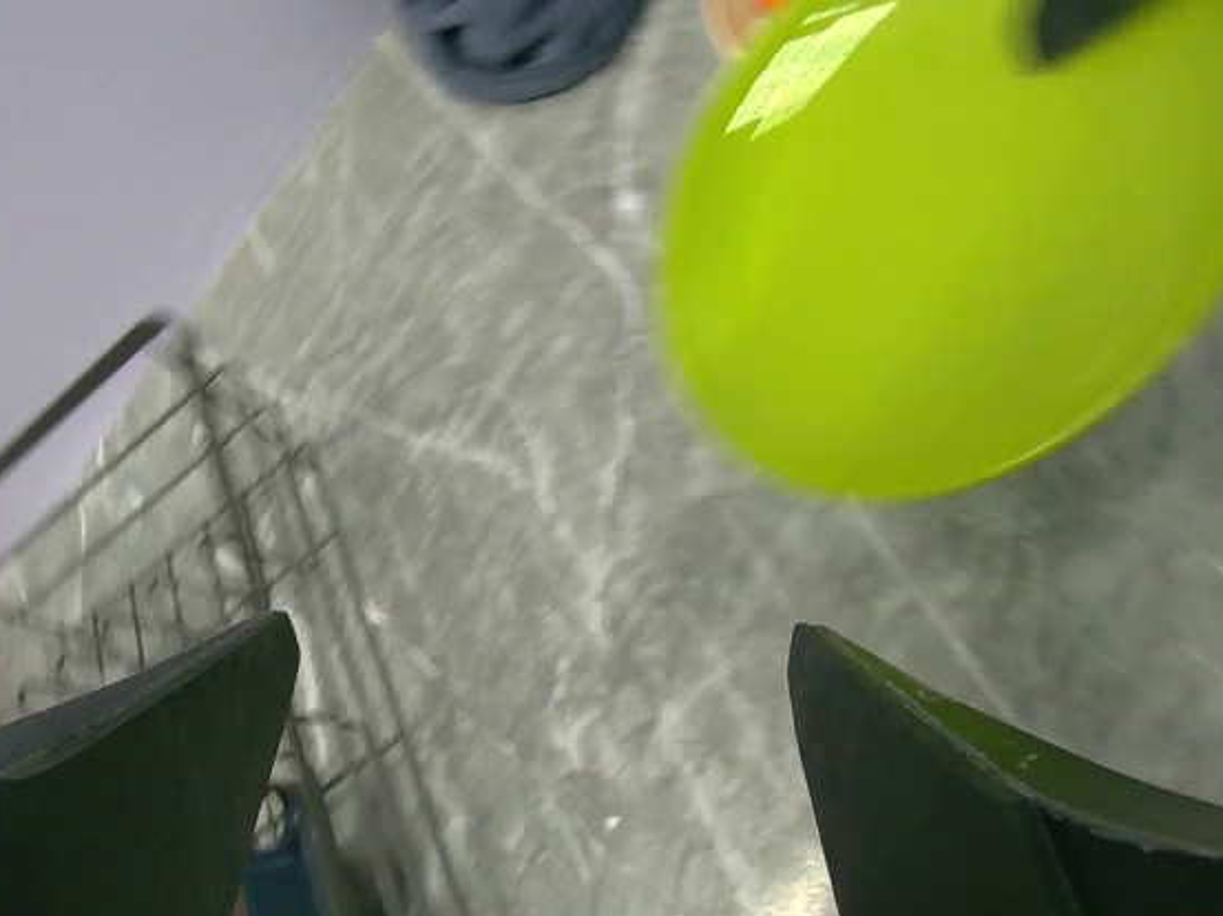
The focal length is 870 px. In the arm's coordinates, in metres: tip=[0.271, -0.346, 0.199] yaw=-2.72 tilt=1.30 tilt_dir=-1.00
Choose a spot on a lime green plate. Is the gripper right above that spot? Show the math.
Lime green plate: pixel (943, 244)
Where the gripper would land: (803, 767)
Gap right in the picture: about 0.073 m
Gap up in the picture: about 0.109 m
Picture right, in the arm's axes = (cos(yaw), sin(yaw)) = (cos(-2.72), sin(-2.72)) = (-0.912, -0.409)
Picture up, in the arm's axes = (-sin(yaw), cos(yaw)) = (0.409, -0.912)
Move = gap right * picture right + gap up * picture up = 0.073 * (-0.912, -0.409) + 0.109 * (0.409, -0.912) = (-0.022, -0.129) m
Target = tip + move = (0.271, -0.346) + (-0.022, -0.129) = (0.249, -0.475) m
Length of the move = sqrt((-0.022)^2 + (-0.129)^2) = 0.131 m
Lined up (within 0.02 m)? 0.131 >= 0.02, so no
